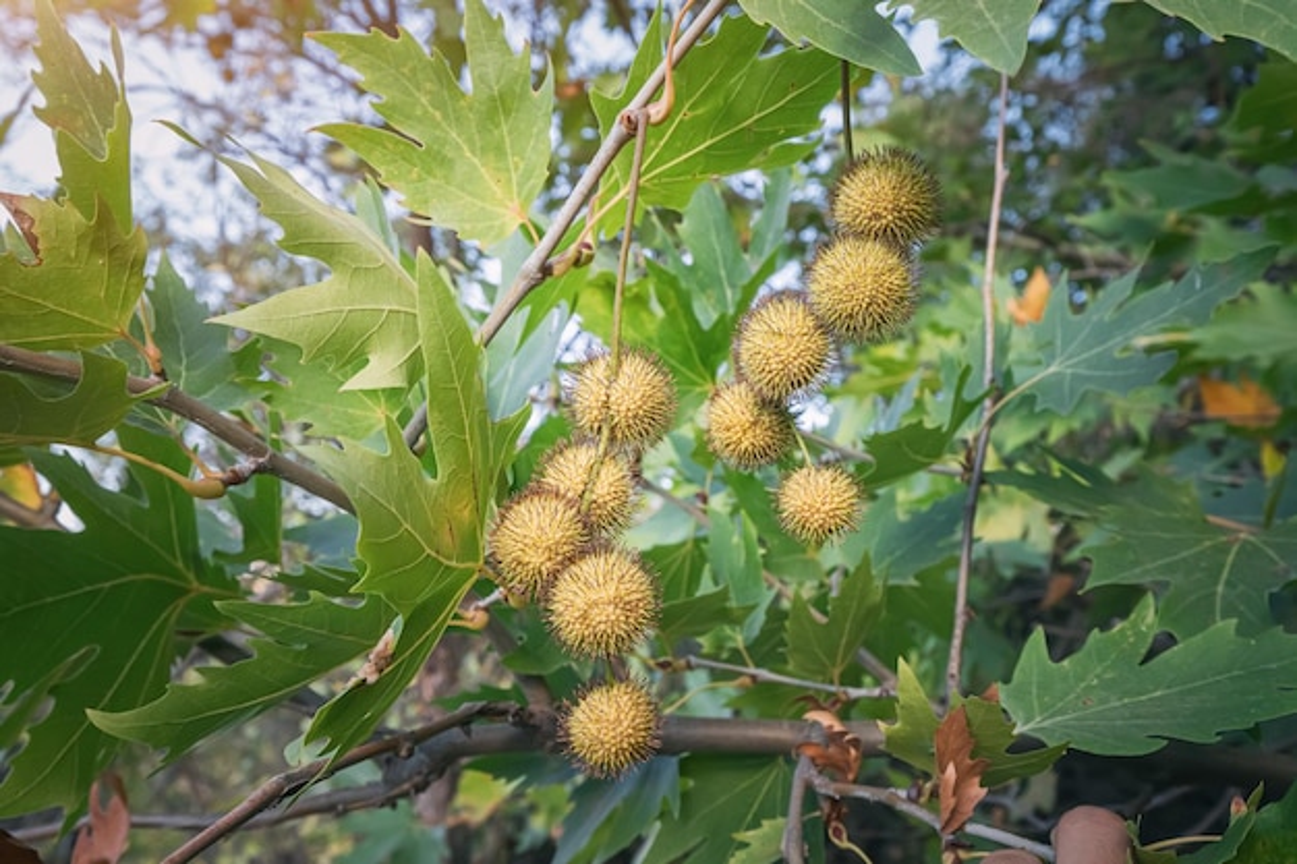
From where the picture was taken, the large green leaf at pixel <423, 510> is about 14.5 inches away.
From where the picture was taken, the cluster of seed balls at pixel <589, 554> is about 16.1 inches away.
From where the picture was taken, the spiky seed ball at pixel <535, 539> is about 15.8 inches away.
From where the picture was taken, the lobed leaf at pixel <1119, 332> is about 22.6 inches away.
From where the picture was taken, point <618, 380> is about 16.8 inches away.
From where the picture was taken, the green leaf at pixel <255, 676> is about 15.4 inches away.
